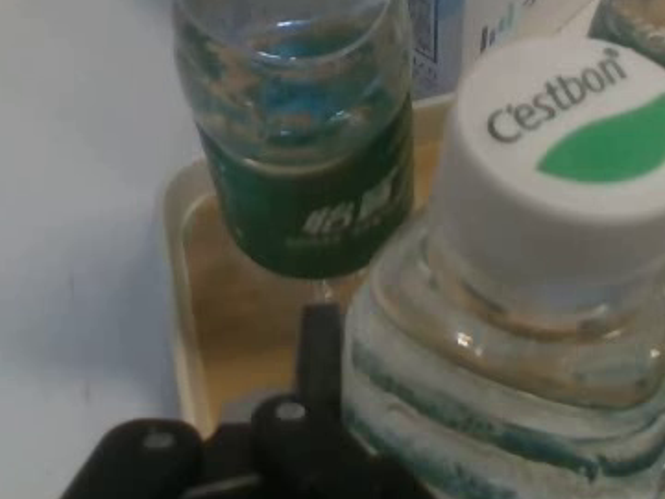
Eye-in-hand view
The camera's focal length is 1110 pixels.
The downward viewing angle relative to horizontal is 61°.
